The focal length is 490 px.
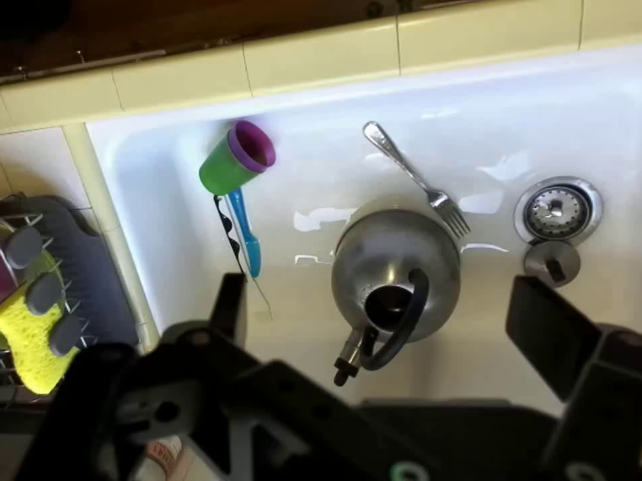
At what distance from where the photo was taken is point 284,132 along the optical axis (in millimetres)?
715

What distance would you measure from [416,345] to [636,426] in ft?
2.544

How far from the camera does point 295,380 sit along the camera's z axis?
0.092m

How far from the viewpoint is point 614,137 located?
649 millimetres

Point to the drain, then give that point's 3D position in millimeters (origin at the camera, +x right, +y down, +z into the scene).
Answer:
[557,210], at (323, -41, 701)

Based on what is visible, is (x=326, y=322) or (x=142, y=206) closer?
(x=142, y=206)

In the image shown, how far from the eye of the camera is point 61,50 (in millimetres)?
1534

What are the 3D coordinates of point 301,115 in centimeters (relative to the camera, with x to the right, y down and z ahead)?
(-2.8, -17.8, 69.7)

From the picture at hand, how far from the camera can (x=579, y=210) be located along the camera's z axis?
69.5cm

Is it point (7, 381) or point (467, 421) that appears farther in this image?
point (7, 381)

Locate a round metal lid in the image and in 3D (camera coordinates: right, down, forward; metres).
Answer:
(552, 262), at (0.322, 0.032, 0.714)

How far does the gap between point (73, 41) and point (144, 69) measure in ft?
4.091

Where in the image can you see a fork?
(404, 164)

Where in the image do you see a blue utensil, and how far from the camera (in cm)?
(247, 234), 79.9 cm

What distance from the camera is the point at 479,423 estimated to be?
0.093 m

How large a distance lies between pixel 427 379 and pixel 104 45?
55.00 inches

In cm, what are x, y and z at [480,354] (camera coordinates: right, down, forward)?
(25.7, 18.5, 81.7)

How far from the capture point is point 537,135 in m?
0.662

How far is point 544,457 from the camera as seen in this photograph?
3.01 inches

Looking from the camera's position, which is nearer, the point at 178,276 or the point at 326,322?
the point at 178,276
